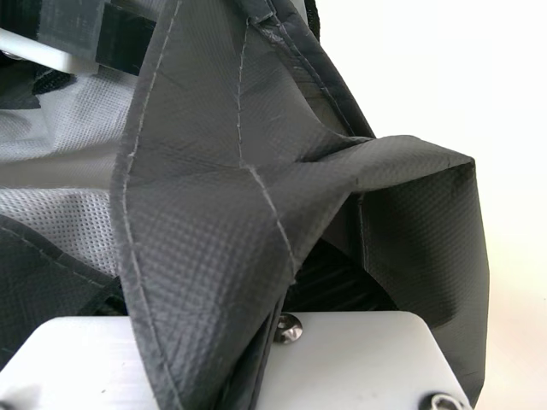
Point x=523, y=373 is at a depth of 292 millimetres.
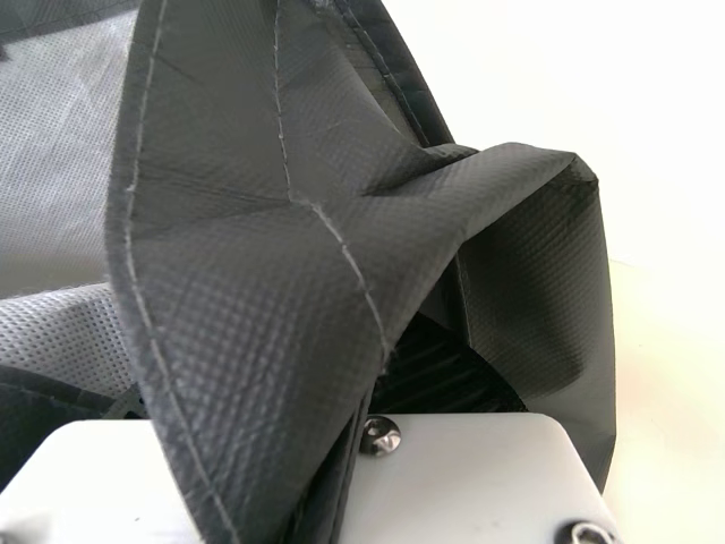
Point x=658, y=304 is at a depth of 372 millimetres.
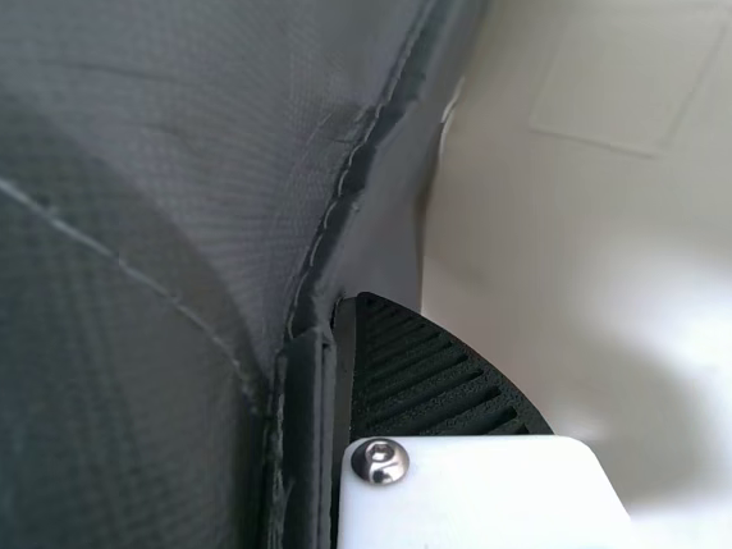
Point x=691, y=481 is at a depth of 154 millimetres.
